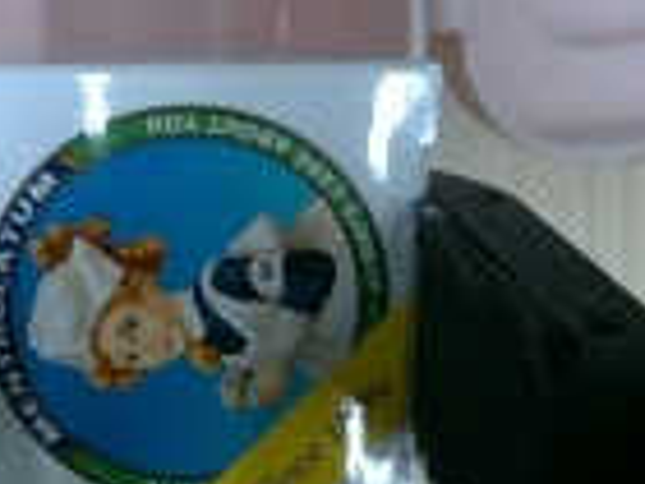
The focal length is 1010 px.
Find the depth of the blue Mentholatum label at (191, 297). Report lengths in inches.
Roughly 3.7 inches.
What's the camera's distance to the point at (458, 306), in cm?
Its depth is about 9.1 centimeters.
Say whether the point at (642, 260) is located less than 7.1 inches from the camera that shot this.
no
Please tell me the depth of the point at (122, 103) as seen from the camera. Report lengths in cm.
It's 9.1 centimeters away.
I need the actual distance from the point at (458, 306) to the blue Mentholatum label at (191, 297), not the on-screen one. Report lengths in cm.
Around 2.4 centimeters.
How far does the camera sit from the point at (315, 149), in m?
It's roughly 0.095 meters from the lens.
